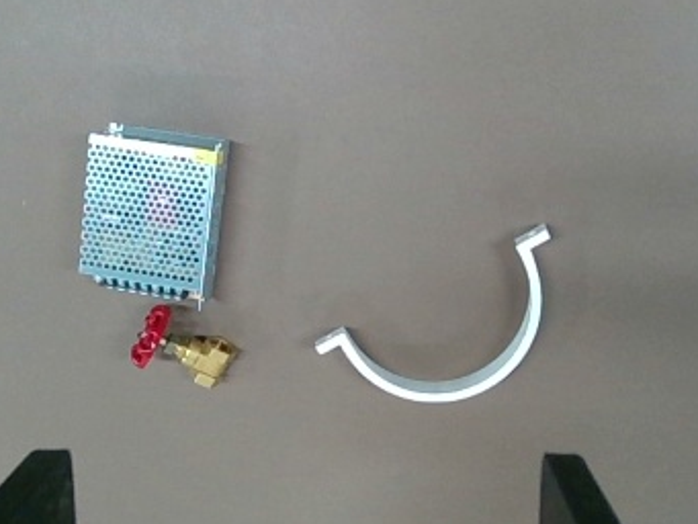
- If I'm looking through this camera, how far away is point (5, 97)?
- It's roughly 62.7 centimetres from the lens.
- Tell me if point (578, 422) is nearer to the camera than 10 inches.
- no
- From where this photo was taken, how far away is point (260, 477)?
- About 67.9 centimetres from the camera.
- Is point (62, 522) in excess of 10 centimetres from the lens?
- yes
